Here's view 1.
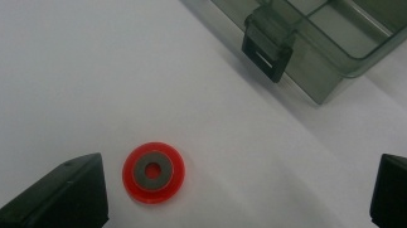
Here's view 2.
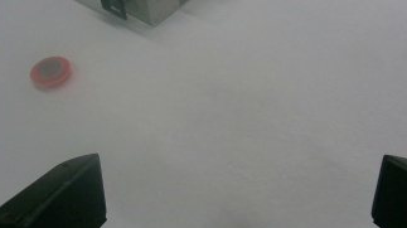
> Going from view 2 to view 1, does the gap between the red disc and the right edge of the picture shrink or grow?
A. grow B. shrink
B
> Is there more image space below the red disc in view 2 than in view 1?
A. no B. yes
B
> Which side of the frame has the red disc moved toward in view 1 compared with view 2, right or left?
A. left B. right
B
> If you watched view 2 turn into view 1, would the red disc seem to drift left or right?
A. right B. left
A
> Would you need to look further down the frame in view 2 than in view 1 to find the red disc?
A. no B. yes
A
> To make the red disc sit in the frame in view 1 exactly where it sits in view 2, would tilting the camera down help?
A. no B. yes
B
